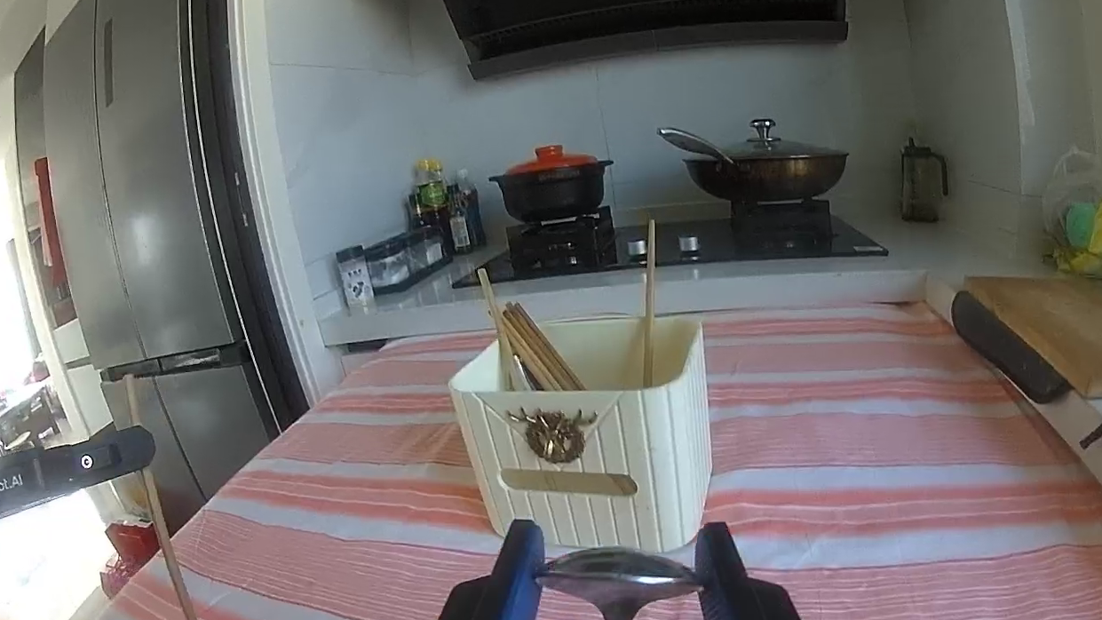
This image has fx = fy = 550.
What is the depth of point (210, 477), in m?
1.092
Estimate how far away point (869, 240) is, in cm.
88.1
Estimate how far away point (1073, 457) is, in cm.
35.4
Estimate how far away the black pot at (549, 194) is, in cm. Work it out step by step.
Actual span ≈ 19.8 cm
Opposite edges: (503, 200), (603, 186)
Span in pixels = √((603 - 503)² + (200 - 186)²) = 101 px
Depth = focal length × actual span / span in pixels = 550 × 19.8 / 101 = 107.8 cm
